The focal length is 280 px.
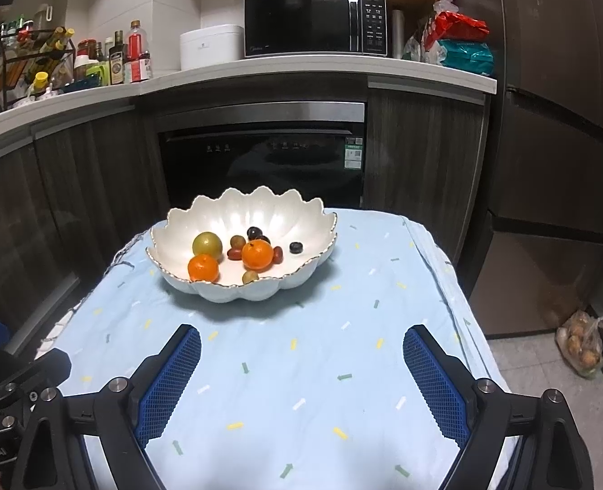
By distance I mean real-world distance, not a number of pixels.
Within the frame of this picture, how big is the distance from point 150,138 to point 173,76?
210 millimetres

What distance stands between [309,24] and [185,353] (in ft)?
2.891

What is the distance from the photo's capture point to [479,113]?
0.537 metres

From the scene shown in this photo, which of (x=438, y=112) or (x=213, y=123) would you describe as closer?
(x=438, y=112)

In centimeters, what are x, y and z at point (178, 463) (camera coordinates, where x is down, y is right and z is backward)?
(18.5, -10.6, -16.4)

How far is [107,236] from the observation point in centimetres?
58.6

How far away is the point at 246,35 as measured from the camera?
664 millimetres

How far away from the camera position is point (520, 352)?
0.714 m

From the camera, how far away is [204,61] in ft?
2.478

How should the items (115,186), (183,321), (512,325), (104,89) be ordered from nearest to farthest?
(183,321) → (104,89) → (115,186) → (512,325)

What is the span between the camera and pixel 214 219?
1.593ft

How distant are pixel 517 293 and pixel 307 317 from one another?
742mm

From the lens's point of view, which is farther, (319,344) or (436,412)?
(319,344)

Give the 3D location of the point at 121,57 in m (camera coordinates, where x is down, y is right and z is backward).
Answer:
(-0.620, -0.593, -0.610)

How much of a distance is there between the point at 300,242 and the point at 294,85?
40.5 cm

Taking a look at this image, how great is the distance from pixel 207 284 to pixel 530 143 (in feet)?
2.385

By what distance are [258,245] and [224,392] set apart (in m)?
0.208

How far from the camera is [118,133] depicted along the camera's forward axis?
0.572 meters

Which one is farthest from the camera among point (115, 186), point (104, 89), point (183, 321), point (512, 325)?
point (512, 325)

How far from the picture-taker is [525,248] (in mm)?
575

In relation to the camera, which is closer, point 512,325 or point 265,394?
point 265,394

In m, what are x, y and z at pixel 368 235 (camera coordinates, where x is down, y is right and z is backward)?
(-0.016, 0.119, -0.482)

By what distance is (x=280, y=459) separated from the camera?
177 millimetres
